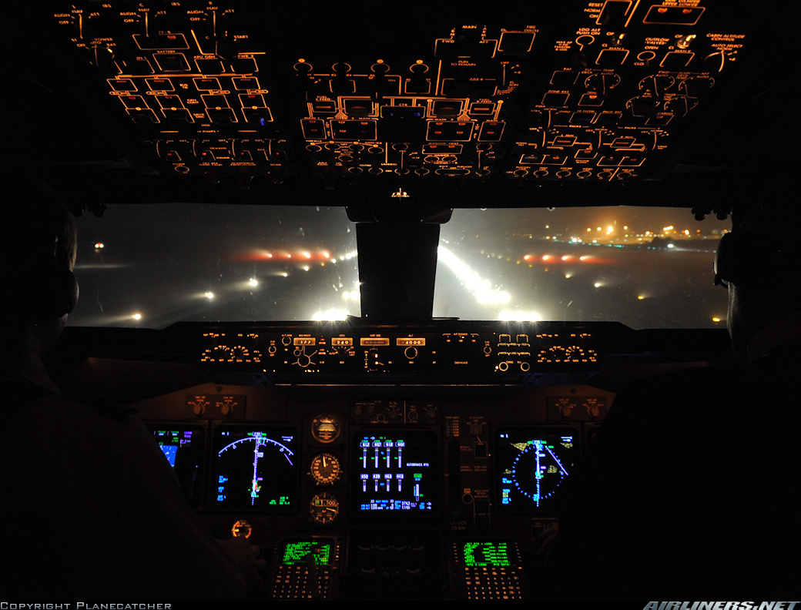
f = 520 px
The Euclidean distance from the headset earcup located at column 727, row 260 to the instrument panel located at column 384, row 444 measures 1.03 m.
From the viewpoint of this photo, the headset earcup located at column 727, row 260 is 0.88 m away.
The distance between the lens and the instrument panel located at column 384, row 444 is 1.56 m.
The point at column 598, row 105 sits 1.05 m from the camera.
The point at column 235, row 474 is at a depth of 1.53 m.
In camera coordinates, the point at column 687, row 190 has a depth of 1.55 m.
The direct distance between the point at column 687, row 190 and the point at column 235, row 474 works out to 1.59 m.
